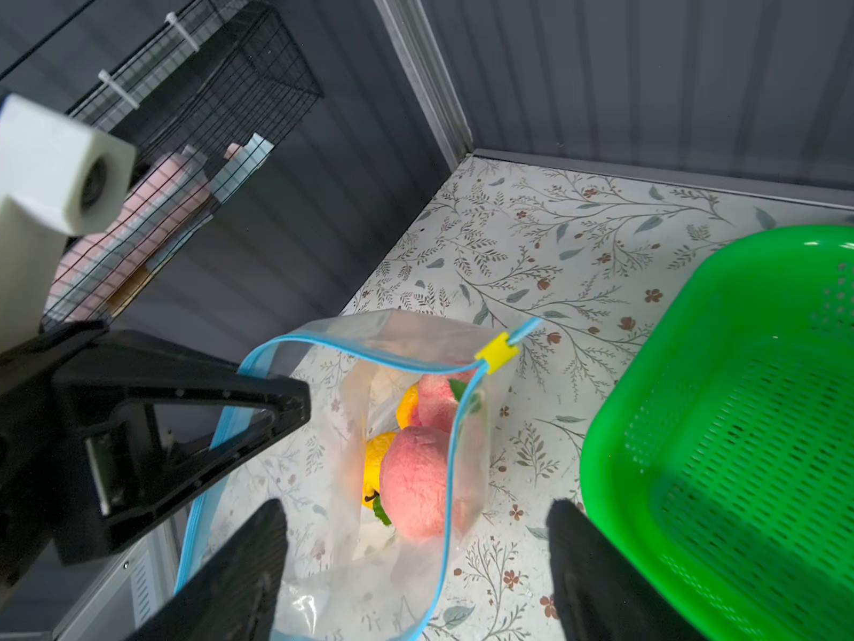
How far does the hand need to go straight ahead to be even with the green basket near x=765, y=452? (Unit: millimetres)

Approx. 142 mm.

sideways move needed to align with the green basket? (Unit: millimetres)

From here, 264 mm right.

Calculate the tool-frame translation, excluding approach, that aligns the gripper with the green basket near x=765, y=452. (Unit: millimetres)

Move 264 mm right and 124 mm down.

